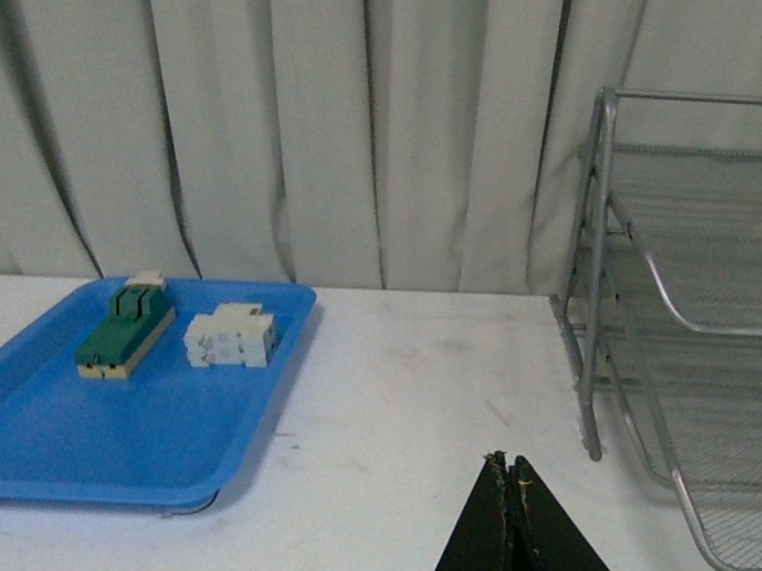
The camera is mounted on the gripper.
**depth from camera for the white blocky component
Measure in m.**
Close to 0.579 metres.

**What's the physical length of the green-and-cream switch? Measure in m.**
0.123 metres end to end.

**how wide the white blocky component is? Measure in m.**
About 0.083 metres, judging by the image.

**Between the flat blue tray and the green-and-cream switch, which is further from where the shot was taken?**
That's the green-and-cream switch.

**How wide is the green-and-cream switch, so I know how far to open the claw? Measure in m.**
About 0.058 metres, judging by the image.

